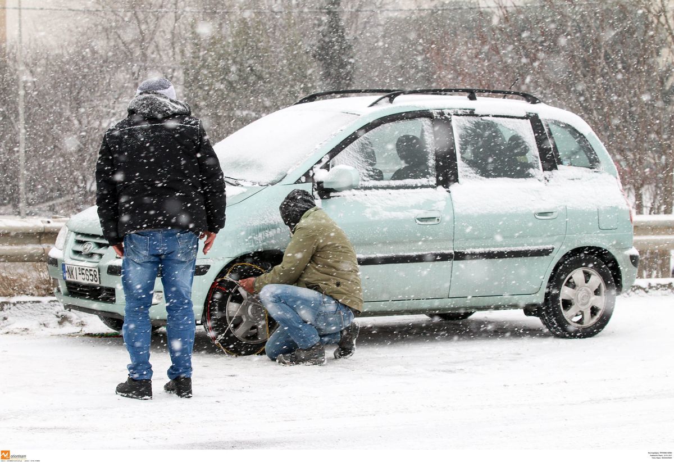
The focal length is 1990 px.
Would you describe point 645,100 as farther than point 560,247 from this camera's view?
Yes

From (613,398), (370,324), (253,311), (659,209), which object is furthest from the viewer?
(659,209)

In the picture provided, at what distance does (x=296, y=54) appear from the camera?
166 feet

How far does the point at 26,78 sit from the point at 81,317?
114 ft

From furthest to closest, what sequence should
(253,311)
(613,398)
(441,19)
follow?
(441,19) > (253,311) > (613,398)

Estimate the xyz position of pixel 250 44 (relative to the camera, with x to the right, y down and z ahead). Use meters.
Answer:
(-2.14, -4.64, 49.31)

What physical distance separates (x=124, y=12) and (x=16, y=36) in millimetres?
2878

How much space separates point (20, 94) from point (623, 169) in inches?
630

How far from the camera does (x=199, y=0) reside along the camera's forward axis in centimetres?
5156

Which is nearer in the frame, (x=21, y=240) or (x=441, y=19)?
(x=21, y=240)

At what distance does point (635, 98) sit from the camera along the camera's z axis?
29.6 metres

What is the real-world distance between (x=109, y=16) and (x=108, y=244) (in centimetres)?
3803

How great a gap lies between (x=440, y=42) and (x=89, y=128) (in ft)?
34.4

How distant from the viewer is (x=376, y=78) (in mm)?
55844

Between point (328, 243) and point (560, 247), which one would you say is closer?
point (328, 243)

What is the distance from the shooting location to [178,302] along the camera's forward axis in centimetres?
1049

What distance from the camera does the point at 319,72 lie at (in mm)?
50844

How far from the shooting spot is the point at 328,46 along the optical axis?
5006 cm

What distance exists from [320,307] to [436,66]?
28633mm

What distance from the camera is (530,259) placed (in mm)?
14703

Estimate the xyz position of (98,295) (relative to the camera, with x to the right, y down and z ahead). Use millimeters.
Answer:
(-1593, 432, 13234)

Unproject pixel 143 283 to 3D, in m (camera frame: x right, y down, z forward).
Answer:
(-1.01, 0.27, 10.31)

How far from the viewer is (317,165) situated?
1354cm
